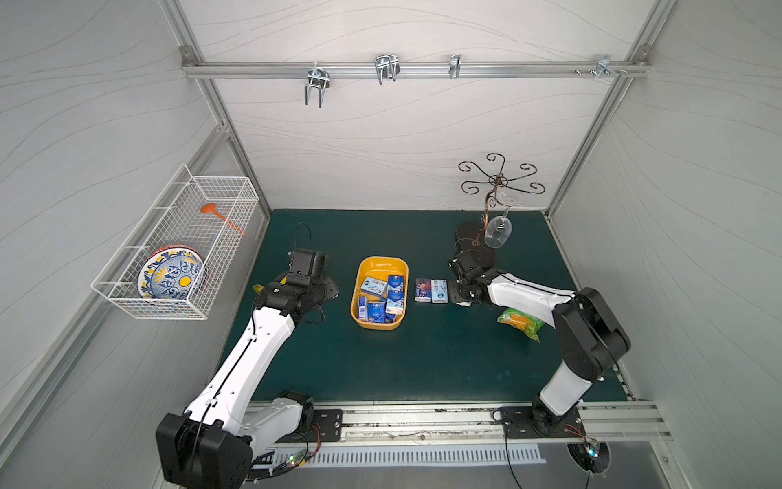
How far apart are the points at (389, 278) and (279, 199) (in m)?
0.578
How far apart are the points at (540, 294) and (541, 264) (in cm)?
58.1
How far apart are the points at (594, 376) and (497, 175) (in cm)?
56.6
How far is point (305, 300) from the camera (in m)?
0.548
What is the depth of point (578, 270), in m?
1.112
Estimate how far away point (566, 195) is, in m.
1.174
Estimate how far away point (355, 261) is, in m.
1.006
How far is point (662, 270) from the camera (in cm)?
75.4
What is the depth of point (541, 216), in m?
1.241
